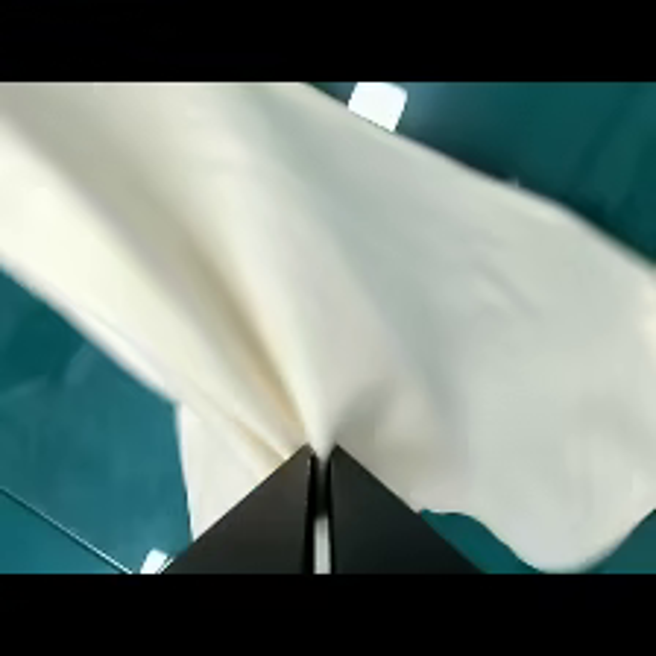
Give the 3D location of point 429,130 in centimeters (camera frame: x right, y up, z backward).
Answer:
(6.6, 10.7, -30.6)

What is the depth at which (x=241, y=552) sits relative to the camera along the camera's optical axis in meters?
0.110

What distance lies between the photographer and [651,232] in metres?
0.295

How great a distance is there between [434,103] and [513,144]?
0.040 m

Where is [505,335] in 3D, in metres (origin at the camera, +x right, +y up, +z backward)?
(0.100, 0.013, -0.305)

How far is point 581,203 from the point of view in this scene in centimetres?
29.9

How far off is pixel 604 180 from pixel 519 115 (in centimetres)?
4.7

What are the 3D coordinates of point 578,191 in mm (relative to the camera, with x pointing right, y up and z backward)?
(130, 77, -298)

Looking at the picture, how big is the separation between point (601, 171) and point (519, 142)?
0.037 meters

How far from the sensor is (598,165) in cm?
29.5

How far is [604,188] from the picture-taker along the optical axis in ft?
0.972

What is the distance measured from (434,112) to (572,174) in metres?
0.067

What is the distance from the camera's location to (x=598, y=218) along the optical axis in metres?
0.299

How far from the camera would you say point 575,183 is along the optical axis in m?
0.298

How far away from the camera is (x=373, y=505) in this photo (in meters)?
0.131

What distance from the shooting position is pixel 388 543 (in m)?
0.115
